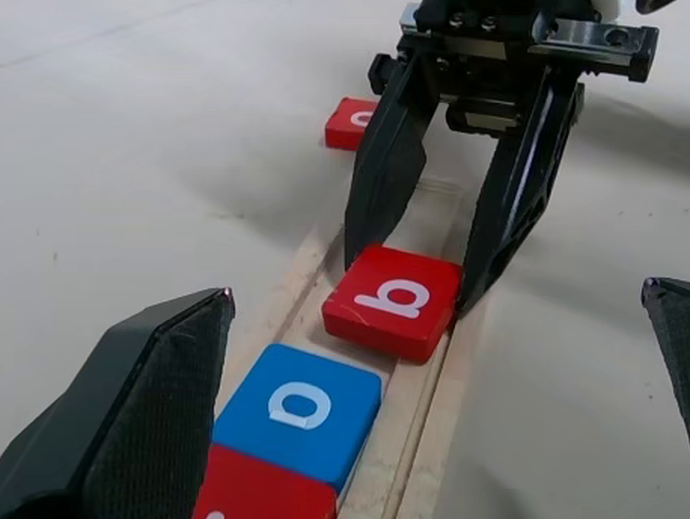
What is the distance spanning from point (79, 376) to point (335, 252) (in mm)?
133

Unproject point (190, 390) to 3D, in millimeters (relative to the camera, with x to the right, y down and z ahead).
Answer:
(-22, 18, 84)

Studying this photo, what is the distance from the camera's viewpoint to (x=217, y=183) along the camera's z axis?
23.4cm

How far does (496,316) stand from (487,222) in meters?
0.032

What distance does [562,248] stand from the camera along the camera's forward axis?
8.13 inches

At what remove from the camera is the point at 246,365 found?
16.2cm

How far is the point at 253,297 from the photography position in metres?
0.186

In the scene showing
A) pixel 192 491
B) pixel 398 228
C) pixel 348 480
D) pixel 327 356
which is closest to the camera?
pixel 192 491

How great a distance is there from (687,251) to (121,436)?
20.7 cm

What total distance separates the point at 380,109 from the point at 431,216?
0.045 metres

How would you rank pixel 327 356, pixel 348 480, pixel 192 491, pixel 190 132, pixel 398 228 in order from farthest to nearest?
pixel 190 132 → pixel 398 228 → pixel 327 356 → pixel 348 480 → pixel 192 491

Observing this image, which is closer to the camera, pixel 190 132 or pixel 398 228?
pixel 398 228

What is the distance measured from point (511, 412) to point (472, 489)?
2.6cm

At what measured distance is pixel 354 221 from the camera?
7.31 inches

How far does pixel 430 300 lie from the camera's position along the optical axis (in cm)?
16.5

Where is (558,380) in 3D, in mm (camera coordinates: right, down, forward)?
(60, 34, 161)

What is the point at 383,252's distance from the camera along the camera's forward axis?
18.2 cm

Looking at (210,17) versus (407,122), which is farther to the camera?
(210,17)

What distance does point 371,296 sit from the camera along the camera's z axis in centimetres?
16.8

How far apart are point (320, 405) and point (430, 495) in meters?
0.033

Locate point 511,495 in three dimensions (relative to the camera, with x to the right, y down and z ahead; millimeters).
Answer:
(39, 55, 134)

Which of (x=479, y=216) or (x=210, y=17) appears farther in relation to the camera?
(x=210, y=17)

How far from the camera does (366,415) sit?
0.140 m
